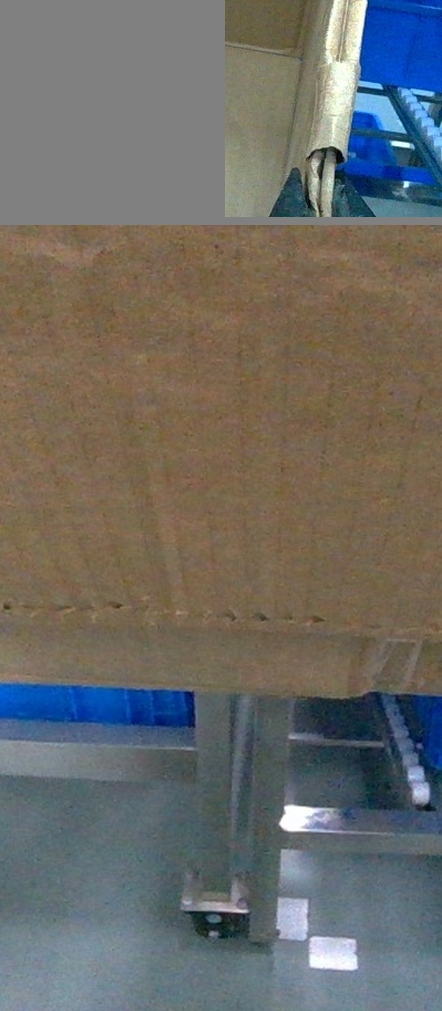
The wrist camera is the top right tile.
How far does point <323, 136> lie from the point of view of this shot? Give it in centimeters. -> About 9.5 cm.
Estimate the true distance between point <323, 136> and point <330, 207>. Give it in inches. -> 0.6 in
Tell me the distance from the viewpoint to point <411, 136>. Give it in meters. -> I'd estimate 0.794 m.
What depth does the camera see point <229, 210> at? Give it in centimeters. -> I'd estimate 26.3 cm.
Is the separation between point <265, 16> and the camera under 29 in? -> yes
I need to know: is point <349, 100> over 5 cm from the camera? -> yes
